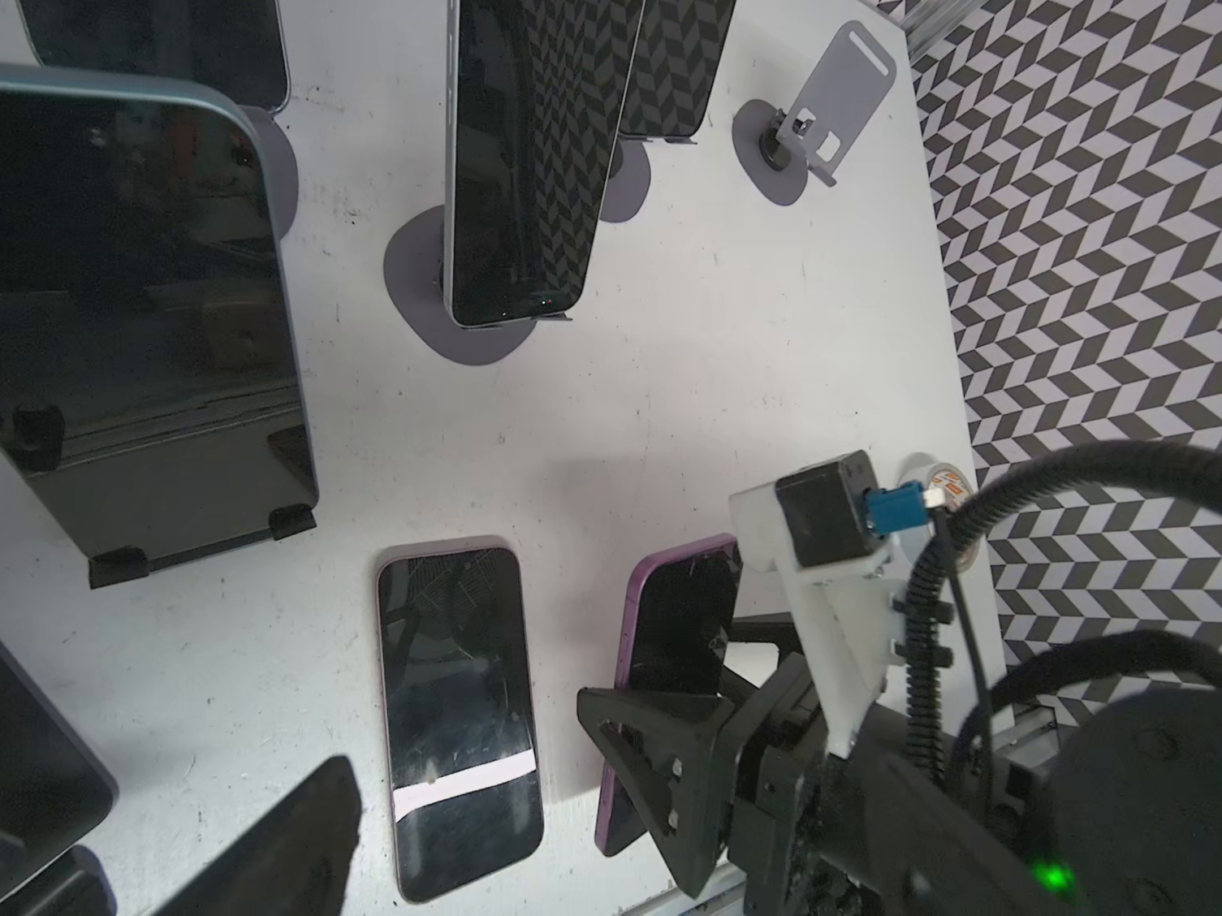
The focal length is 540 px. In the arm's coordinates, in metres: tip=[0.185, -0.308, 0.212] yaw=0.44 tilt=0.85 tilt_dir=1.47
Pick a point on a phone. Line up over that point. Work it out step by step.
Phone: pixel (453, 626)
Where the gripper would land: (388, 677)
Gap right in the image ≈ 0.029 m
Gap up in the image ≈ 0.020 m
Image right, in the arm's axes = (cos(yaw), sin(yaw)) = (cos(0.44), sin(0.44)) = (0.905, 0.426)
Image up, in the arm's axes = (-sin(yaw), cos(yaw)) = (-0.426, 0.905)
Move = gap right × image right + gap up × image up = 0.029 × (0.905, 0.426) + 0.020 × (-0.426, 0.905) = (0.018, 0.030) m
Goal = tip + move = (0.185, -0.308) + (0.018, 0.030) = (0.203, -0.278) m
Length of the move = √(0.018² + 0.030²) = 0.035 m
Already lined up (within 0.02 m)? 0.035 ≥ 0.02, so no
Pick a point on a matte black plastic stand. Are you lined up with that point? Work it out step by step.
Matte black plastic stand: pixel (415, 251)
Where the gripper would land: (388, 677)
Gap right in the image ≈ -0.003 m
Gap up in the image ≈ 0.208 m
Image right, in the arm's axes = (cos(yaw), sin(yaw)) = (cos(0.44), sin(0.44)) = (0.905, 0.426)
Image up, in the arm's axes = (-sin(yaw), cos(yaw)) = (-0.426, 0.905)
Move = gap right × image right + gap up × image up = -0.003 × (0.905, 0.426) + 0.208 × (-0.426, 0.905) = (-0.091, 0.187) m
Goal = tip + move = (0.185, -0.308) + (-0.091, 0.187) = (0.094, -0.121) m
Length of the move = √((-0.091)² + 0.187²) = 0.208 m
Lined up (within 0.02 m)? 0.208 ≥ 0.02, so no
